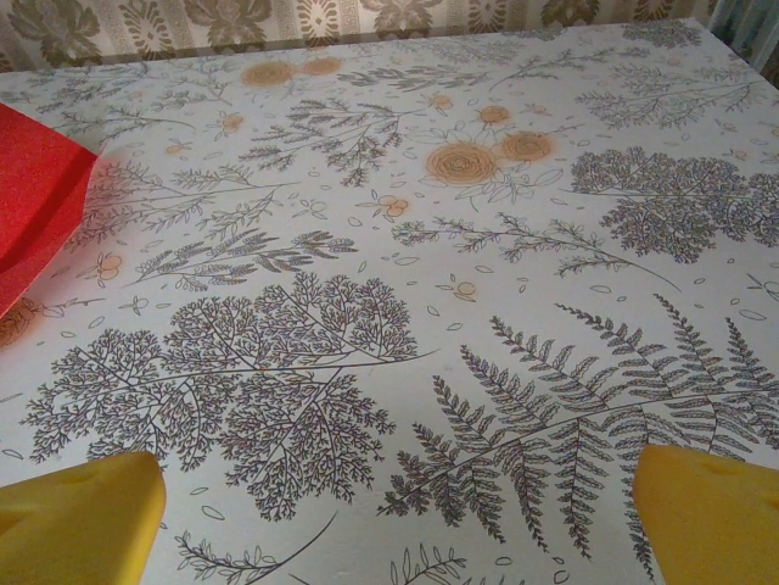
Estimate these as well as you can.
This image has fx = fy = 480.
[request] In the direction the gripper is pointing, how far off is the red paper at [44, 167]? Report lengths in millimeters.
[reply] It's 199 millimeters.
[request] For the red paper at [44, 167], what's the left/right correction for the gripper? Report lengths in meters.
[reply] Should be 0.194 meters left.
